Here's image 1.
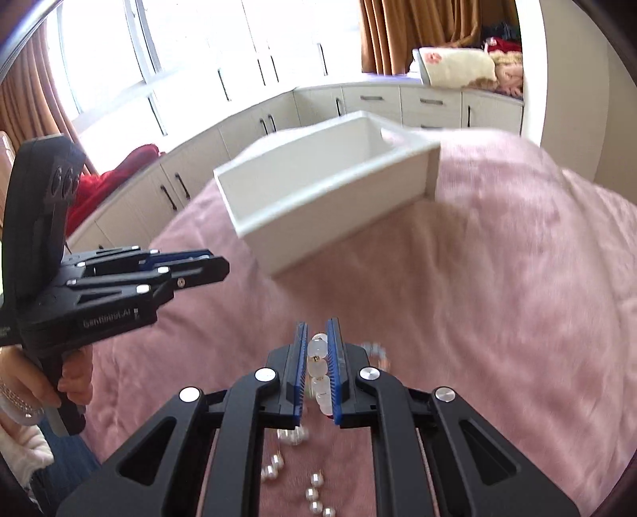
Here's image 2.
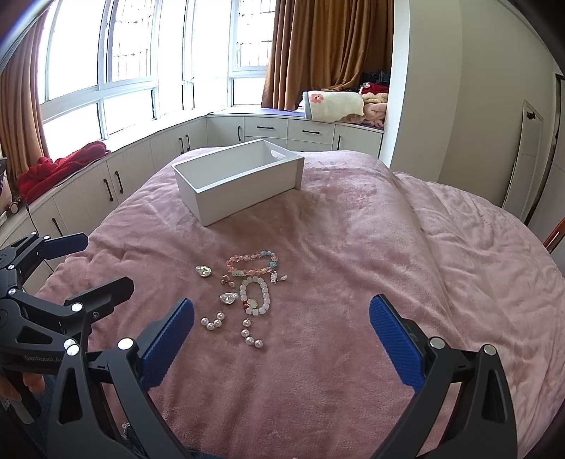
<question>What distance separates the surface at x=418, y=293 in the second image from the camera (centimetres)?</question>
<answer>27.0 cm</answer>
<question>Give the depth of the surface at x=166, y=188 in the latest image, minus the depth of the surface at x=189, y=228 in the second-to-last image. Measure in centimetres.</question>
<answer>15.0 cm</answer>
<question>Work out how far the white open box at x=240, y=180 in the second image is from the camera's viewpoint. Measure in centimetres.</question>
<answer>44.2 cm</answer>
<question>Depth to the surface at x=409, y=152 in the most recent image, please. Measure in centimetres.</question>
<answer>110.3 cm</answer>
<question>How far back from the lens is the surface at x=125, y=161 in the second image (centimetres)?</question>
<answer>88.7 cm</answer>
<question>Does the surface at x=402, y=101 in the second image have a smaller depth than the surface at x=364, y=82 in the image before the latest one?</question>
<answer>yes</answer>
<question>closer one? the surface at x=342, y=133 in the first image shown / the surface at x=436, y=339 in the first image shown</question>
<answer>the surface at x=436, y=339 in the first image shown</answer>
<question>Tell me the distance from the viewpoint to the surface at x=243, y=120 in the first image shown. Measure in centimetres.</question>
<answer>107.3 cm</answer>
